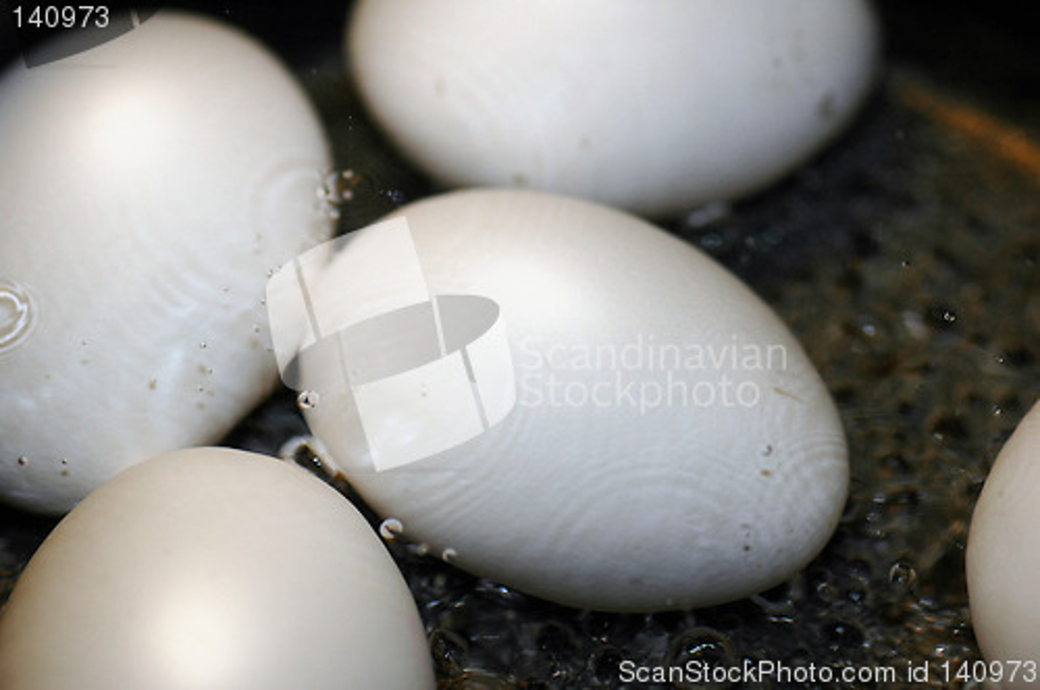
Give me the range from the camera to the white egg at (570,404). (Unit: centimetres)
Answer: 15.1
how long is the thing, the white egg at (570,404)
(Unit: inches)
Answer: 2.2
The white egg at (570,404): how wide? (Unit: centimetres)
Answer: 3.8
